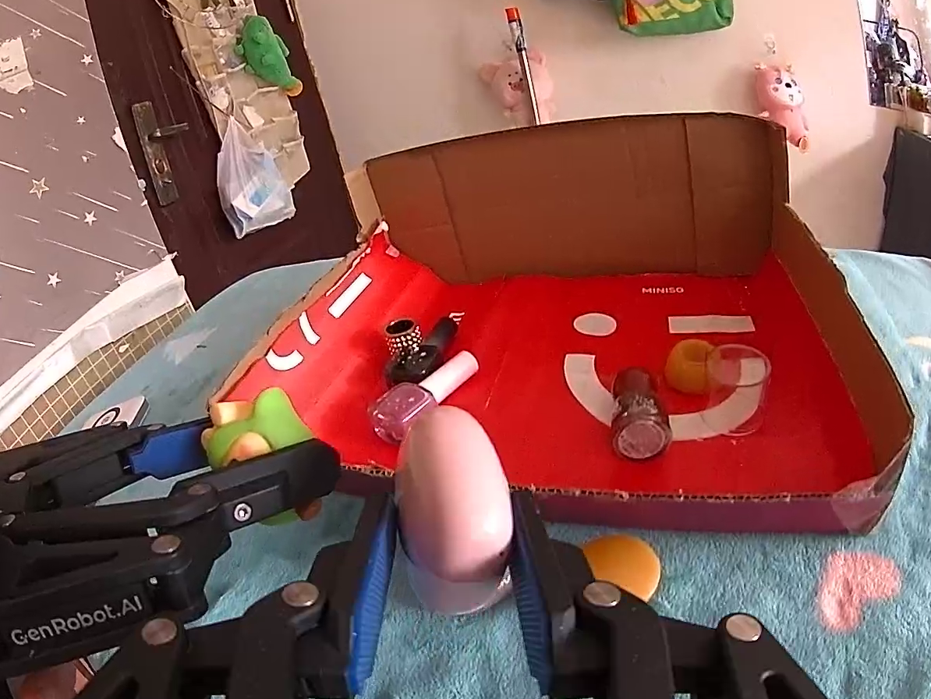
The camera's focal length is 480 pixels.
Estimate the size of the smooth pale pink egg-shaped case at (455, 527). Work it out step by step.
Real size ≈ 5.2 cm
Endpoints: (441, 405), (466, 612)
Size in pixels = √((466 − 441)² + (612 − 405)²) = 209 px
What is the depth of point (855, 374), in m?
0.17
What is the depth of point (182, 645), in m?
0.06
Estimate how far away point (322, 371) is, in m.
0.34
